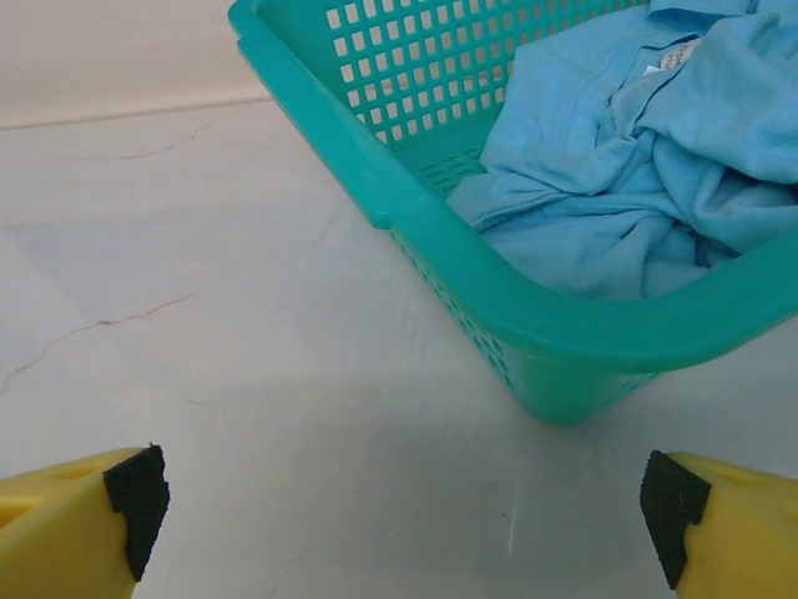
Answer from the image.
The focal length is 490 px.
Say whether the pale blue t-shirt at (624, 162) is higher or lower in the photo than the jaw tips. Higher.
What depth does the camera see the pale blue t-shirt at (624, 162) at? 21.7 cm.
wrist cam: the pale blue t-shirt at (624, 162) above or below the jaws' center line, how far 2.9 cm up.
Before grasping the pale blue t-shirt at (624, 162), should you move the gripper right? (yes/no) Yes.
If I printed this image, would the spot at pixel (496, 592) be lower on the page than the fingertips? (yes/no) Yes.
